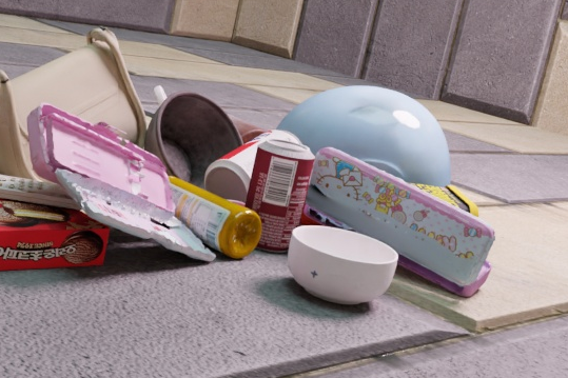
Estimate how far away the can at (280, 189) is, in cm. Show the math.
Endpoints: (289, 141), (265, 250)
Real size ≈ 12.2 cm
Apparent size = sqrt((289 - 265)^2 + (250 - 141)^2) = 112 px
Focal length ≈ 970 px
Distance = focal length * real size / apparent size = 970 * 12.2 / 112 = 105.7 cm
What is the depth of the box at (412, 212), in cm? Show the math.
Endpoints: (312, 177), (488, 265)
Real size ≈ 21.6 cm
Apparent size = sqrt((488 - 312)^2 + (265 - 177)^2) = 197 px
Distance = focal length * real size / apparent size = 970 * 21.6 / 197 = 106.4 cm
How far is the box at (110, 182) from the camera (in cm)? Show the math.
Endpoints: (29, 144), (215, 257)
Real size ≈ 20.9 cm
Apparent size = sqrt((215 - 29)^2 + (257 - 144)^2) = 218 px
Distance = focal length * real size / apparent size = 970 * 20.9 / 218 = 93.0 cm
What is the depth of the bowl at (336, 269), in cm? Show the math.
Endpoints: (287, 265), (397, 265)
Real size ≈ 10.6 cm
Apparent size = 397 - 287 = 110 px
Distance = focal length * real size / apparent size = 970 * 10.6 / 110 = 93.5 cm
